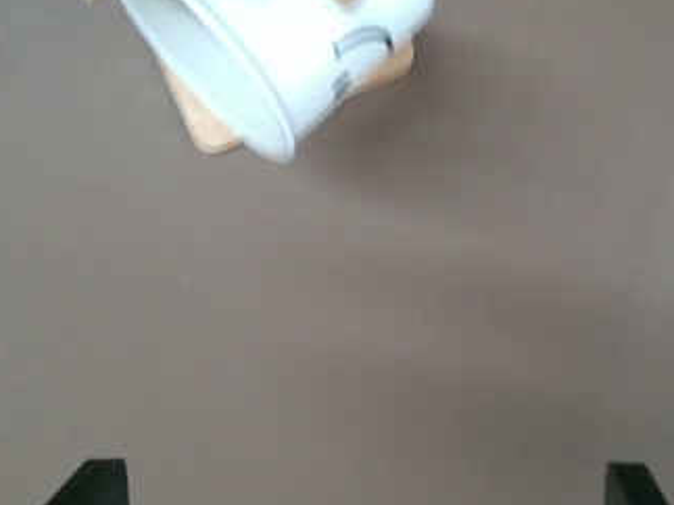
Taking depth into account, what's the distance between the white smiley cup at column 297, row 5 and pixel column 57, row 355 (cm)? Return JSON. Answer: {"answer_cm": 39.1}
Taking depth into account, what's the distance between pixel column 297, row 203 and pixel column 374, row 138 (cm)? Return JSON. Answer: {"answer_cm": 7.0}
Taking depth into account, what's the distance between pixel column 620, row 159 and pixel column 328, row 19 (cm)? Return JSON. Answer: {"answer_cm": 35.3}
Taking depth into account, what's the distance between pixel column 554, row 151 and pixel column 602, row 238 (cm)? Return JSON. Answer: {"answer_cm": 7.2}
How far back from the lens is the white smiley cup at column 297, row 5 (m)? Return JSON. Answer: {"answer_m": 0.265}
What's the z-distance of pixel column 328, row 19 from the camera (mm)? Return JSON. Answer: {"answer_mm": 271}
